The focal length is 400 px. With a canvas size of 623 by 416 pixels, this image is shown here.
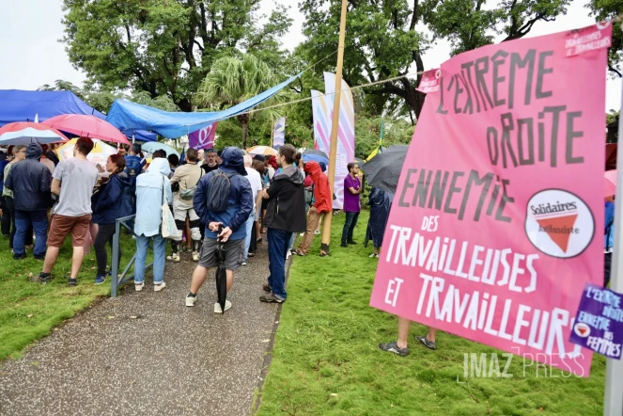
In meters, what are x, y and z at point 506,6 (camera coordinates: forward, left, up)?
(17.86, -8.66, 8.93)

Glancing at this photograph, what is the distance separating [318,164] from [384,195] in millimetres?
1386

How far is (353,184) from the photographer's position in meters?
8.27

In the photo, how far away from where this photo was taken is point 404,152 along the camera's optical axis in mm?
5891

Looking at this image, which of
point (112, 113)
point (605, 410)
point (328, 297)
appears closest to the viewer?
point (605, 410)

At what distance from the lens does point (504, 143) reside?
2.10 m

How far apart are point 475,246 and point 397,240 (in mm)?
463

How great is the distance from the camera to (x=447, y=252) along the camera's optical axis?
224 centimetres

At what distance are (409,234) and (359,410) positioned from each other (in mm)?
1421

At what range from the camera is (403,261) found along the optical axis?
2.40 metres

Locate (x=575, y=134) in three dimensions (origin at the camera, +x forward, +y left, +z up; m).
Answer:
(1.84, -1.20, 0.34)

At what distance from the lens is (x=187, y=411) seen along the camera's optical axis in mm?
2836

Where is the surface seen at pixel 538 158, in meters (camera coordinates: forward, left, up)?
(1.95, -1.10, 0.24)

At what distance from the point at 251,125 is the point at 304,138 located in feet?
9.47

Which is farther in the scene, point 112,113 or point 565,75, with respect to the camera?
point 112,113

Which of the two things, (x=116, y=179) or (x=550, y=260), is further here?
(x=116, y=179)

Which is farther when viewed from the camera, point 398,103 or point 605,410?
point 398,103

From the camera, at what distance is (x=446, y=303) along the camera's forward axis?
220cm

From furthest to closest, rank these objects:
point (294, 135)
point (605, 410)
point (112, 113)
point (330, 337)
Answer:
point (294, 135) > point (112, 113) > point (330, 337) > point (605, 410)

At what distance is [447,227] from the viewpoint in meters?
2.26

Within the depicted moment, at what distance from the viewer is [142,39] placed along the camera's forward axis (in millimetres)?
22844

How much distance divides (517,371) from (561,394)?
0.40 m

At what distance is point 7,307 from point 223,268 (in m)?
2.50
